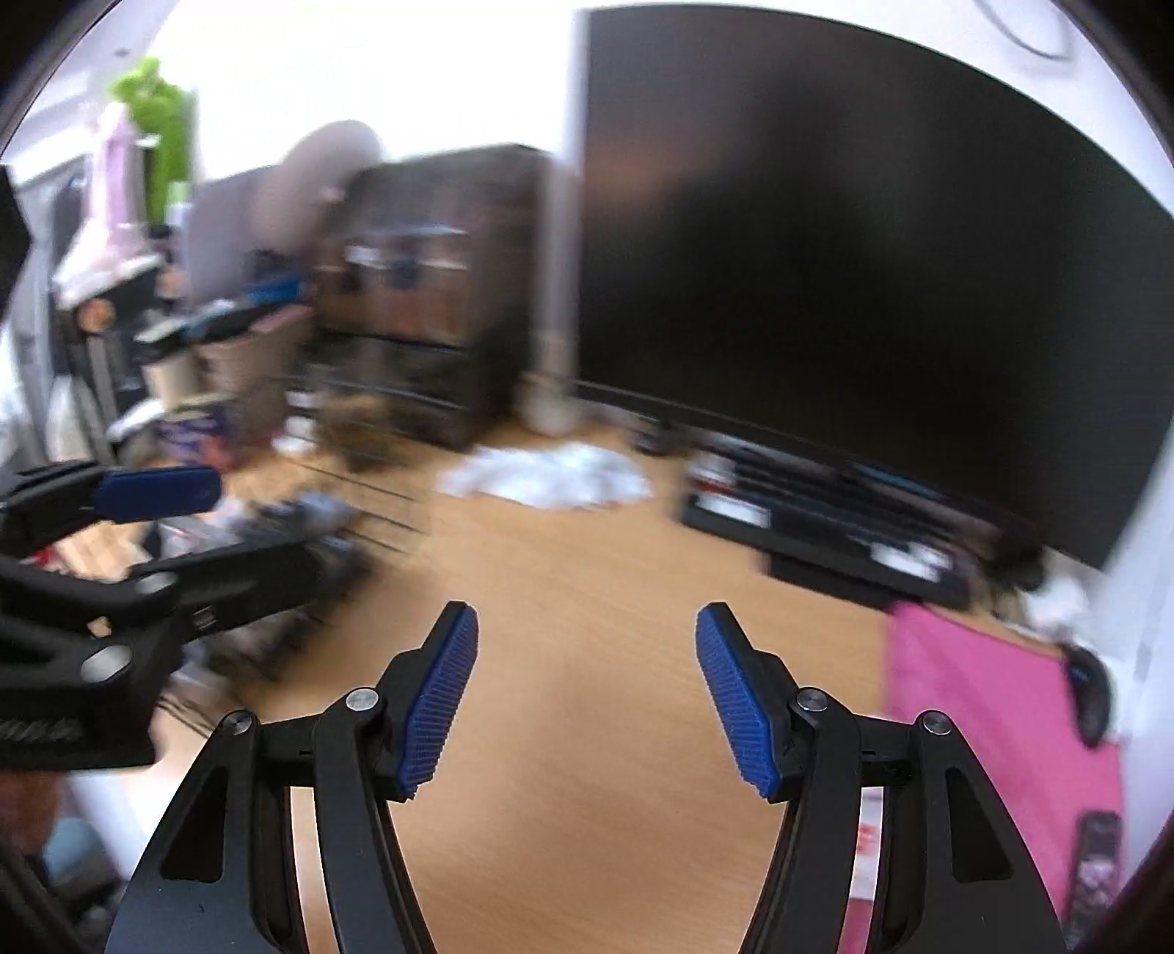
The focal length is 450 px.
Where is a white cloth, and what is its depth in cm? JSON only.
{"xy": [572, 475], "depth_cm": 39.1}
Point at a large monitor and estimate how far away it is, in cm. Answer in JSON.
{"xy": [845, 243], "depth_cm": 21.1}
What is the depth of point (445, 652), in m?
0.094
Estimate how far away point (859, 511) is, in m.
0.363
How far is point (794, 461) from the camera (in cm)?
42.5
